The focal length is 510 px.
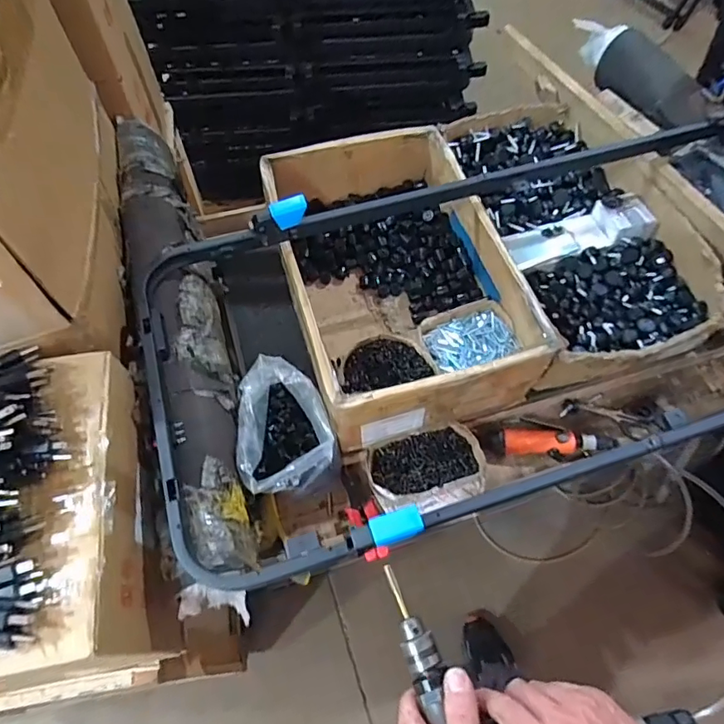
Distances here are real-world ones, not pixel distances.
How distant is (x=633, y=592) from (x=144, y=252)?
140.8 centimetres

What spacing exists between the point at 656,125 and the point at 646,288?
390 mm

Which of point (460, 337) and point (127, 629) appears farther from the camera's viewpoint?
point (460, 337)

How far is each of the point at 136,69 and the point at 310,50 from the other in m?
0.608

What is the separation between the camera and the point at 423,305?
97.3cm

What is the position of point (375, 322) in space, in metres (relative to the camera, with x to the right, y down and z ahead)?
(0.026, -0.074, 0.962)

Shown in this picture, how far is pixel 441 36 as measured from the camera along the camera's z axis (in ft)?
4.859

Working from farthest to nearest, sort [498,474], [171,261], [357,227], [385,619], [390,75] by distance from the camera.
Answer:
[390,75]
[385,619]
[357,227]
[498,474]
[171,261]

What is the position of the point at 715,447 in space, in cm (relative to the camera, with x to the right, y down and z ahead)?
(96.4, 23.2, 139.7)

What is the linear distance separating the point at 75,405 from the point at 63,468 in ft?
0.258

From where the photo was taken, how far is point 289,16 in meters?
1.391

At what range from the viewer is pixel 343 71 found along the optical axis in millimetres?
1533

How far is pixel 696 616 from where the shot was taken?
1306 millimetres

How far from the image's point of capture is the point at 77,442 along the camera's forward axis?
583mm

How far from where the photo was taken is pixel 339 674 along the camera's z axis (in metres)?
1.270

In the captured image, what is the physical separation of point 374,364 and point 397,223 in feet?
1.087

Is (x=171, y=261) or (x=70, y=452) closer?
(x=70, y=452)

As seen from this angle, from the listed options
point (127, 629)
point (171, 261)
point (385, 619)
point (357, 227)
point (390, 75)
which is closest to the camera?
point (127, 629)

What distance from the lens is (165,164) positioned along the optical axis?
92.3 cm

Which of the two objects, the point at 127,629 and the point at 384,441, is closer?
the point at 127,629

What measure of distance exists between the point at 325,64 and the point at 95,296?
45.51 inches

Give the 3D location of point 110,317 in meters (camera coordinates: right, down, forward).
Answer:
(-0.361, -0.064, 0.733)

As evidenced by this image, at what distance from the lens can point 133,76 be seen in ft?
3.326
